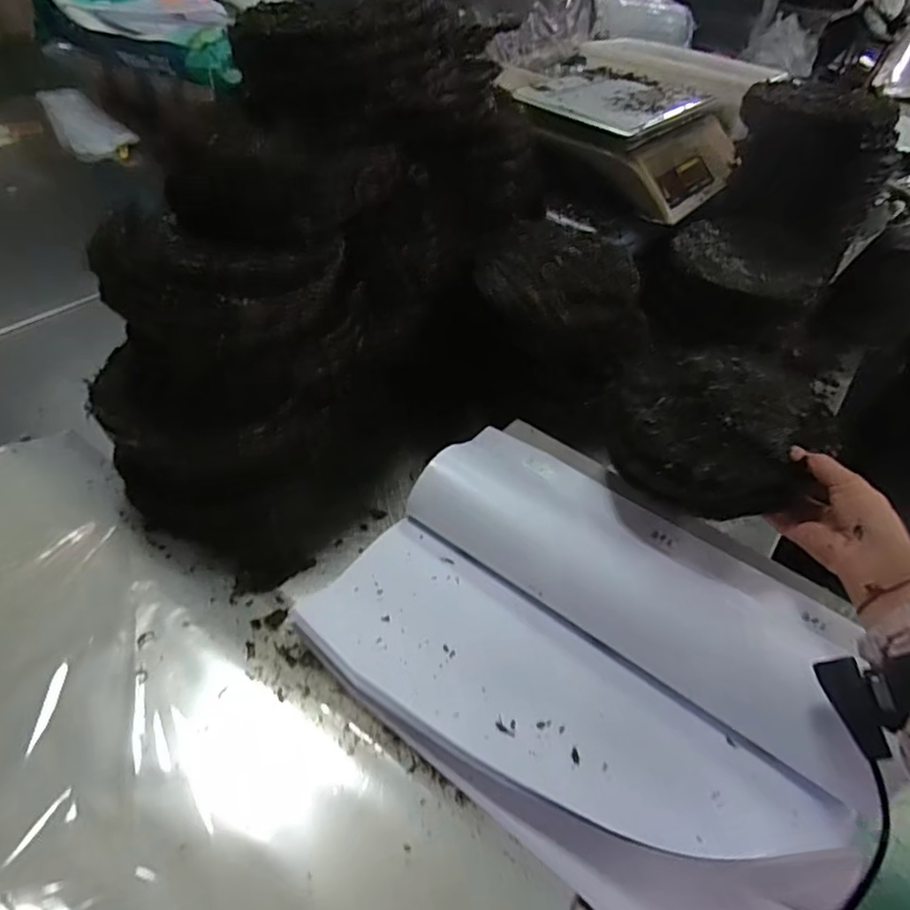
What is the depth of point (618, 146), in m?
0.923
